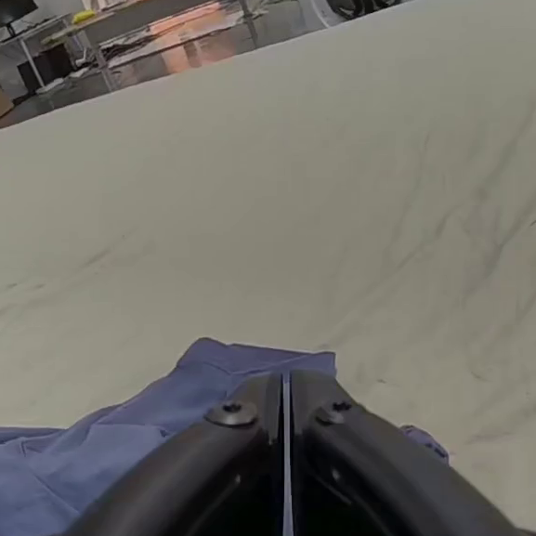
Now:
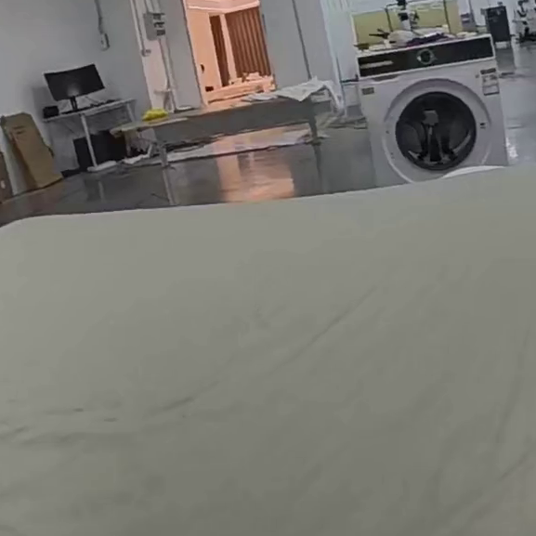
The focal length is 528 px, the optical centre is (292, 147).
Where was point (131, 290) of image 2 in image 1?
[62, 172]
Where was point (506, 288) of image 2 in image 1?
[412, 98]
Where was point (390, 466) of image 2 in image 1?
[289, 272]
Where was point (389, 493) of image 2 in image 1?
[287, 297]
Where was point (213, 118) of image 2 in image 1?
[141, 7]
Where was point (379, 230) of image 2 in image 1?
[293, 71]
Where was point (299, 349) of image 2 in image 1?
[210, 185]
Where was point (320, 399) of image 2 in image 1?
[226, 225]
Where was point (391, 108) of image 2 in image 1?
out of view
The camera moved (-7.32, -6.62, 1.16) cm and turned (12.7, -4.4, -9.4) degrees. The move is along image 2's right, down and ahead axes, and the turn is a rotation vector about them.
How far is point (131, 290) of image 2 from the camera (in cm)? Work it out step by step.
Match in image 1: (62, 172)
Lens distortion: too large to triangulate
Estimated depth ≈ 81.6 cm
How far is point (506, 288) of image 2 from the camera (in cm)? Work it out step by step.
Match in image 1: (412, 98)
Lens distortion: too large to triangulate
Estimated depth ≈ 60.2 cm
